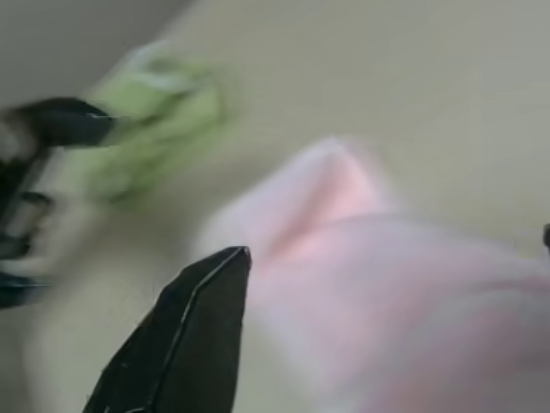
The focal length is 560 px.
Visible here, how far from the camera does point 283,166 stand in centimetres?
39.3

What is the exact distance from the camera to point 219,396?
103mm

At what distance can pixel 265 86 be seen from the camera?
0.472 meters

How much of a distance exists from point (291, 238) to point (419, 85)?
138mm

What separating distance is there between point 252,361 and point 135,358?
0.220 metres

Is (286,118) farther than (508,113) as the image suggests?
Yes

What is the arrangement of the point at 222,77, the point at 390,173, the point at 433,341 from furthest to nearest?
the point at 222,77 → the point at 390,173 → the point at 433,341

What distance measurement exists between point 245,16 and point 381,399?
1.474 ft

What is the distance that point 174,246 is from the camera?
401 millimetres

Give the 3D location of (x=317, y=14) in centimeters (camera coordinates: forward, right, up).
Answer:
(50.6, 3.9, 17.4)

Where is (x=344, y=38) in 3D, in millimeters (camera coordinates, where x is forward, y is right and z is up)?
(459, 58, 139)

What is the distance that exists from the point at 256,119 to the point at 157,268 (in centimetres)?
14.1

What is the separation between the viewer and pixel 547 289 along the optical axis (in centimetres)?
23.3

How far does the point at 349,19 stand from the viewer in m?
0.473

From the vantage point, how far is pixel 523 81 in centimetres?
32.5

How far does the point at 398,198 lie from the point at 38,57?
616 mm

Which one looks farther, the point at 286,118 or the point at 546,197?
the point at 286,118

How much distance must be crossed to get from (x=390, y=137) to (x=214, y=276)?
0.872ft

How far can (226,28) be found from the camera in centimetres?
58.5

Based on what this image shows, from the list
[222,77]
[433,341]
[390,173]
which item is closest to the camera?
[433,341]

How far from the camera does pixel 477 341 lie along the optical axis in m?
0.231

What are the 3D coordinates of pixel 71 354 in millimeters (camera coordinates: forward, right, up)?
(387, -136, -100)

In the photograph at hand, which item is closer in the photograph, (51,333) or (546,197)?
(546,197)
